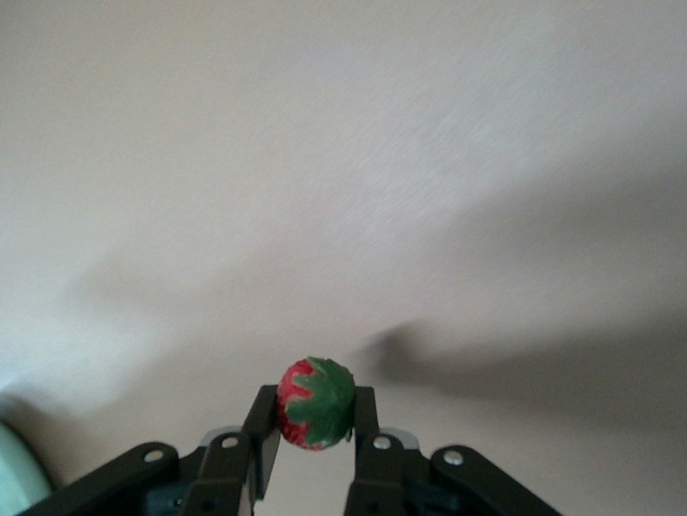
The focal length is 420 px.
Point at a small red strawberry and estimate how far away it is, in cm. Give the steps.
Position in the image: (316, 391)
Edge pixels: (316, 358), (316, 449)
Size in the image = 449 − 358 = 91 px
Physical size ≈ 3.2 cm
Distance from the camera = focal length × physical size ÷ size in the image = 420 × 3.2 ÷ 91 = 14.8 cm
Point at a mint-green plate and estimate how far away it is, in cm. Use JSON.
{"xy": [25, 484], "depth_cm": 33.2}
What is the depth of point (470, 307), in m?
0.173
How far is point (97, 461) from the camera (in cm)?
31.5
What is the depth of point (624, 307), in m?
0.149
